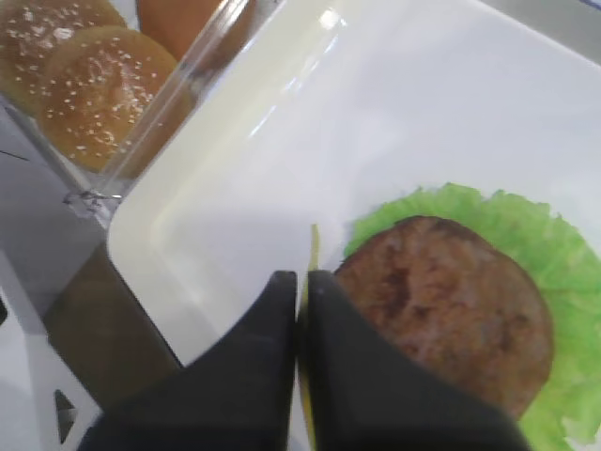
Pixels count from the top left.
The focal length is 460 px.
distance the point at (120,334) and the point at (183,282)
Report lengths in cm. About 113.9cm
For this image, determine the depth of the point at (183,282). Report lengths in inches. About 11.1in
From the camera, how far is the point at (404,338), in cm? About 18.0cm
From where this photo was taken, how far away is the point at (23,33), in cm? About 29.0cm
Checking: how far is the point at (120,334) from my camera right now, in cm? About 129.0cm
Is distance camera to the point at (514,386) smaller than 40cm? Yes
